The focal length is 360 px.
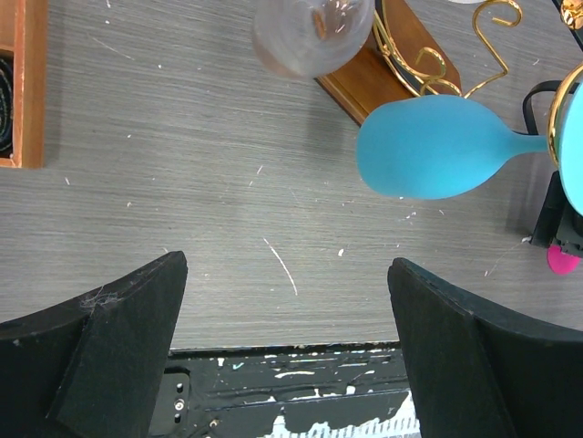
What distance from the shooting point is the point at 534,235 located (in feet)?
1.524

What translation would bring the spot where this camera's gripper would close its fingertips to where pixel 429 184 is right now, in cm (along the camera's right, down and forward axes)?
(9.8, -4.2, 9.8)

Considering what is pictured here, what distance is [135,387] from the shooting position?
0.101m

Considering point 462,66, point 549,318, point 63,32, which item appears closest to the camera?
point 63,32

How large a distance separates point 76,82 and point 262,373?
0.356m

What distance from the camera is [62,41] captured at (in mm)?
313

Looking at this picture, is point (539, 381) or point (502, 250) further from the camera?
point (502, 250)

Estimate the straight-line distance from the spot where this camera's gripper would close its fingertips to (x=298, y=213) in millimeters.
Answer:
255

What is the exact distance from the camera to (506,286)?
1.710 feet

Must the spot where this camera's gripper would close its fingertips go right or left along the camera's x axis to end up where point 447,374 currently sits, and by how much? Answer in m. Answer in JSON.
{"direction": "right", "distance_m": 0.044}

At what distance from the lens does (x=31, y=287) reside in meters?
0.331

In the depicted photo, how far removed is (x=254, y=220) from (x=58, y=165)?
192 millimetres

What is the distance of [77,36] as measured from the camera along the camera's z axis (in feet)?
1.036

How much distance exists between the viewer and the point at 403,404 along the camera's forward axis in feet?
1.595

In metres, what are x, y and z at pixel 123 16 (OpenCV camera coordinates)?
(-0.155, -0.187, 0.325)

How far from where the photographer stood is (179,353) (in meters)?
0.385

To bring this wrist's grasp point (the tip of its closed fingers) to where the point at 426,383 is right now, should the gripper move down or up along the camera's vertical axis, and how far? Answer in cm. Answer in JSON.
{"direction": "down", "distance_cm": 3.3}

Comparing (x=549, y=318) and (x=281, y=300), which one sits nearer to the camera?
(x=281, y=300)

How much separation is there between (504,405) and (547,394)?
13mm

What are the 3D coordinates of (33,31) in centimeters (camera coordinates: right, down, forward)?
(-20.5, -15.0, 28.1)

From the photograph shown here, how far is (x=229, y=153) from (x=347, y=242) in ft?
0.565

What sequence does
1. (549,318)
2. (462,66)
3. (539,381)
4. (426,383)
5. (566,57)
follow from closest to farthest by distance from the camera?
(539,381)
(426,383)
(462,66)
(566,57)
(549,318)

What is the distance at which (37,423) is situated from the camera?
2.61 inches

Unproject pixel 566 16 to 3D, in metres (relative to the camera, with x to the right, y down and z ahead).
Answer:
(0.177, -0.132, 0.230)

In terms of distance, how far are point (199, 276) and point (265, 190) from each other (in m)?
0.115

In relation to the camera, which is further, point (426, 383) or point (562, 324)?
point (562, 324)

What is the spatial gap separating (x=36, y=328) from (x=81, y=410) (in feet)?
0.069
